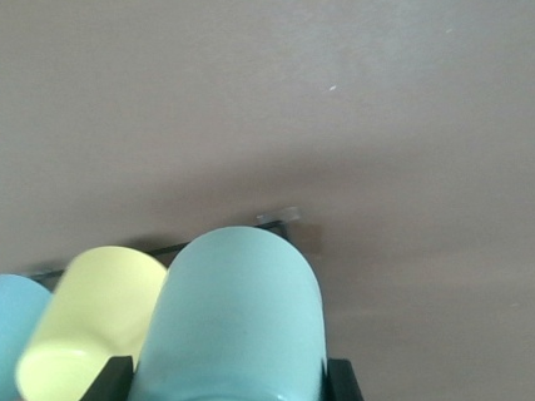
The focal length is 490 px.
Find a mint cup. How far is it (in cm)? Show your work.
Pixel: (229, 316)
Endpoints: (137, 365), (325, 365)
Apparent span = 325 - 137 = 188 px
Physical span ≈ 5.6 cm
Depth = focal length × physical span / apparent span = 490 × 5.6 / 188 = 14.6 cm
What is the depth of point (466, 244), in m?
0.368
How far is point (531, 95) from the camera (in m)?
0.342
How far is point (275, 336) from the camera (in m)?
0.142
